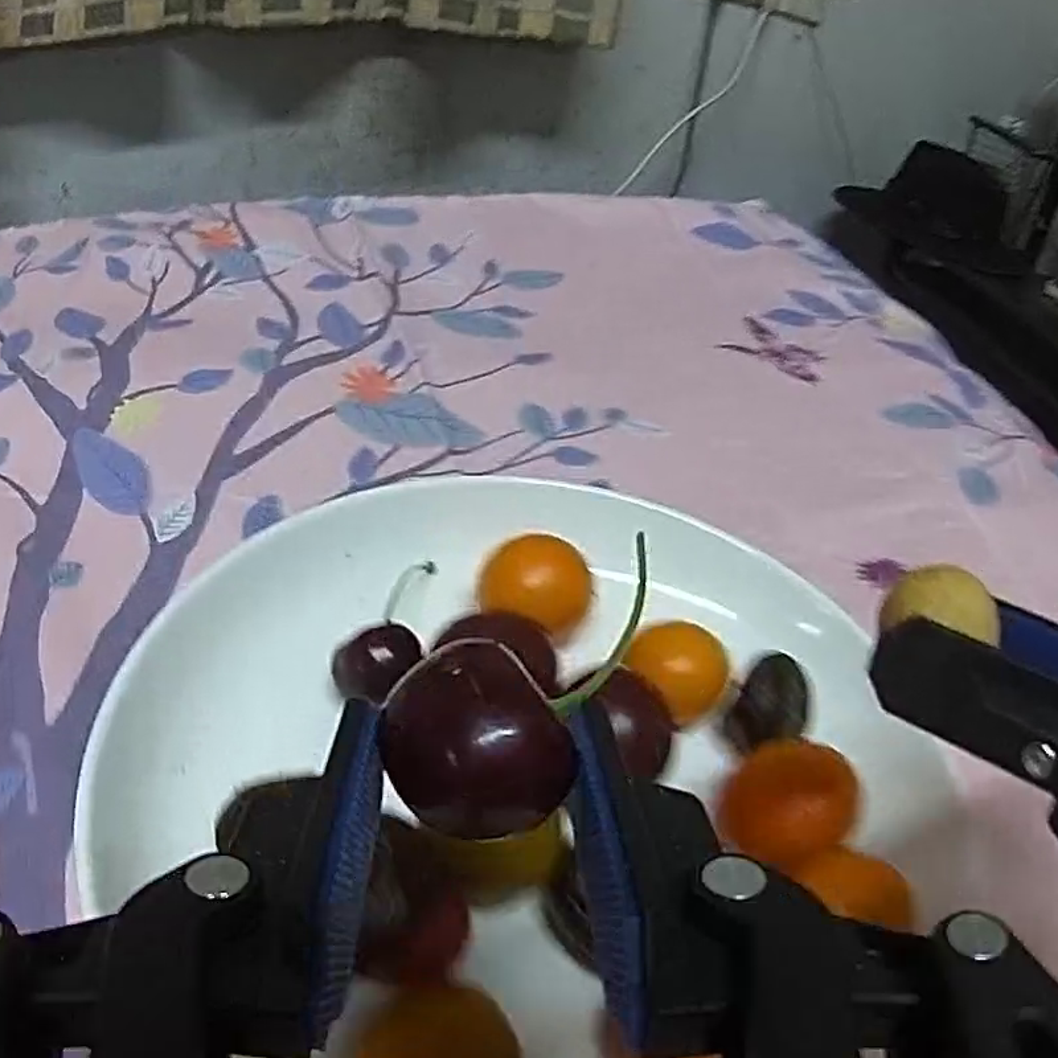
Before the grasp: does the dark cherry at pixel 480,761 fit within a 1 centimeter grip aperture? no
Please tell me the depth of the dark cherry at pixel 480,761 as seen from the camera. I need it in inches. 4.1 inches from the camera.
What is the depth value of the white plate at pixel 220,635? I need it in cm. Its depth is about 23.9 centimeters.
